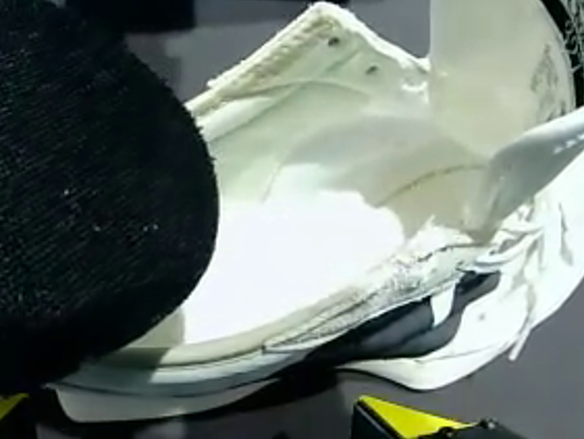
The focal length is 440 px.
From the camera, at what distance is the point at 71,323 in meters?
0.058

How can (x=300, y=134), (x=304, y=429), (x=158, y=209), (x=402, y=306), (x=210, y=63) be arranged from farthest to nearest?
(x=210, y=63) > (x=304, y=429) > (x=300, y=134) > (x=402, y=306) > (x=158, y=209)

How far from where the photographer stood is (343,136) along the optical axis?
0.481 ft

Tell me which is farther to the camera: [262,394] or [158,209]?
[262,394]

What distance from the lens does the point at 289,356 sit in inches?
4.03

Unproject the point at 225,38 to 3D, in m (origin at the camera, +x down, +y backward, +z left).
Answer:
(-0.121, -0.274, 0.041)

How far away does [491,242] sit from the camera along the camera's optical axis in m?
0.107

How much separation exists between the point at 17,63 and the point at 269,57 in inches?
2.65

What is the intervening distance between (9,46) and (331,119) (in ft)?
0.325

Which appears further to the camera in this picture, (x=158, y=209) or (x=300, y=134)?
(x=300, y=134)

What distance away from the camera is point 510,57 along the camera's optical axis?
0.333ft

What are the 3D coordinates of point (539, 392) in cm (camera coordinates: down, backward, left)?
(8.6, -19.3, -13.4)

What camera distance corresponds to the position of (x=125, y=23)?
27.2cm

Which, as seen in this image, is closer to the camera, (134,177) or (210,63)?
(134,177)

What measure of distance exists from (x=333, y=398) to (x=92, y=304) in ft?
0.470

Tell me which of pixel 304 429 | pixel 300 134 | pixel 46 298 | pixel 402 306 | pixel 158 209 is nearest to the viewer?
pixel 46 298

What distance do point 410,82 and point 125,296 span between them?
0.347 feet

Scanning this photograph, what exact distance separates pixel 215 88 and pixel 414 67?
6.0 centimetres

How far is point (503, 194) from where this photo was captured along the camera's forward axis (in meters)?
0.087

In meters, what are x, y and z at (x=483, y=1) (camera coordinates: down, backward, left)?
(-0.053, -0.091, -0.049)

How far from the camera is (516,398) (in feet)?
0.622

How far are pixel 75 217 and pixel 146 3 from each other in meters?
0.284

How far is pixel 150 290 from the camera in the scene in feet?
0.233
